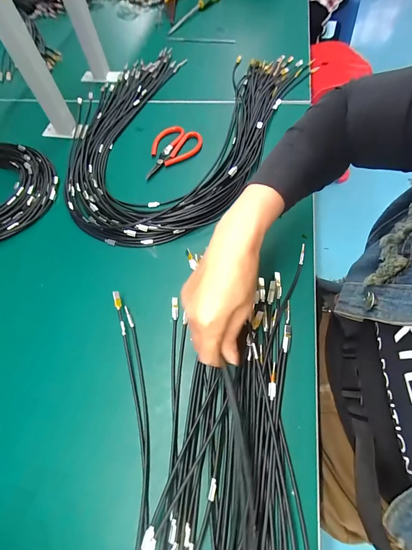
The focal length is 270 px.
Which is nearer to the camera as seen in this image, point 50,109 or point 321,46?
point 50,109

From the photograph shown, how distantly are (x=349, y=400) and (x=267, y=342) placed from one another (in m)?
0.111

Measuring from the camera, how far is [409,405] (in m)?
0.197

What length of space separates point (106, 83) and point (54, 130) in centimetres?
16.7

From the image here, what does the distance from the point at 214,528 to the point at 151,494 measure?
6.6cm

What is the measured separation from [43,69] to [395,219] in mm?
534

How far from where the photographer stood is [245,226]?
0.252 meters

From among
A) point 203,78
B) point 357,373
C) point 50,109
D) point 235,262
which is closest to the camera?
point 235,262

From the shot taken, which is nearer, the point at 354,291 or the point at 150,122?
the point at 354,291

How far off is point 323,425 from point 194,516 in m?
0.195

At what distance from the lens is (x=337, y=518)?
33.8 centimetres

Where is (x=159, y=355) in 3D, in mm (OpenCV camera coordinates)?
(-57, 97, 331)

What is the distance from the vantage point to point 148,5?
77.3 centimetres

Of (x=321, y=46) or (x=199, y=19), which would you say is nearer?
(x=199, y=19)

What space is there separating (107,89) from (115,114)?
11.0 cm

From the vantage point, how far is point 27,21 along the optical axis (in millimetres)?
738

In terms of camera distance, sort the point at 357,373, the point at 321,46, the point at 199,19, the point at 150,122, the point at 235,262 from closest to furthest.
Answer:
the point at 235,262
the point at 357,373
the point at 150,122
the point at 199,19
the point at 321,46

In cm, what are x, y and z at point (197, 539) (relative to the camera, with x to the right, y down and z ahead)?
(-0.8, 24.1, 24.9)

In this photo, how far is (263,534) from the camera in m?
0.241

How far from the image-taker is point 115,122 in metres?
0.519

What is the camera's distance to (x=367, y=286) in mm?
238

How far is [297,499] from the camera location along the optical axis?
25.8cm

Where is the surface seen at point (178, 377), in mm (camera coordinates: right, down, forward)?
(-32, 119, 317)
